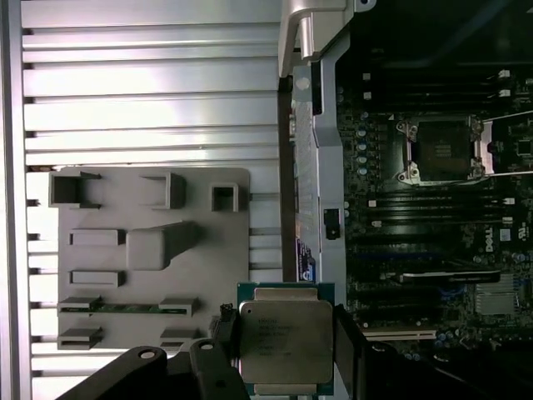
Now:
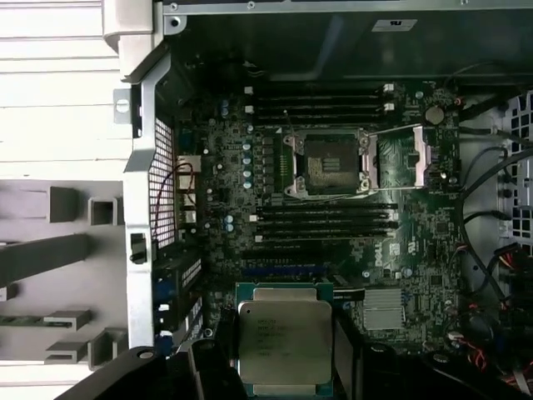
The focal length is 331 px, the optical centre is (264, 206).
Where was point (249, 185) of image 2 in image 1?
[365, 171]
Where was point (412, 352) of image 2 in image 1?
[523, 338]
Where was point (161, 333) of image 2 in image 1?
hidden
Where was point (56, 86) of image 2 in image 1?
[162, 73]
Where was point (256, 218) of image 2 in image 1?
[375, 204]
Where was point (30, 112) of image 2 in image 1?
[136, 99]
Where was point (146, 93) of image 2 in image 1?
[326, 71]
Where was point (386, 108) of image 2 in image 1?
[502, 95]
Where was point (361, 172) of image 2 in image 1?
[473, 159]
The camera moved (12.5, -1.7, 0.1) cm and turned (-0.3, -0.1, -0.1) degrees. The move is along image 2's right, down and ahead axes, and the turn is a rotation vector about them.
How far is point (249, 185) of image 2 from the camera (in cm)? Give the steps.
In image 1: (365, 171)
Lens distortion: small
With the camera's turn undone = (365, 171) rotated by (0.3, 0.1, 0.1) degrees = (366, 169)
Parallax in x = 366 - 249 = 117 px
Pixels from centre = 366 - 264 = 102 px
Depth = (focal length × move right - pixels from centre × move ahead) / parallax = (331 × 12.5 - 102 × 0.1) / 117 = (4137.5 - 10.2) / 117 = 4127.3 / 117 = 35.3 cm
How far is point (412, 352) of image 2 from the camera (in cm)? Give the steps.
In image 1: (523, 338)
Lens distortion: small
With the camera's turn undone = (523, 338) rotated by (0.3, 0.1, 0.1) degrees = (523, 337)
Parallax in x = 523 - 412 = 111 px
Pixels from centre = 523 - 264 = 259 px
Depth = (focal length × move right - pixels from centre × move ahead) / parallax = (331 × 12.5 - 259 × 0.1) / 111 = (4137.5 - 25.9) / 111 = 4111.6 / 111 = 37.0 cm
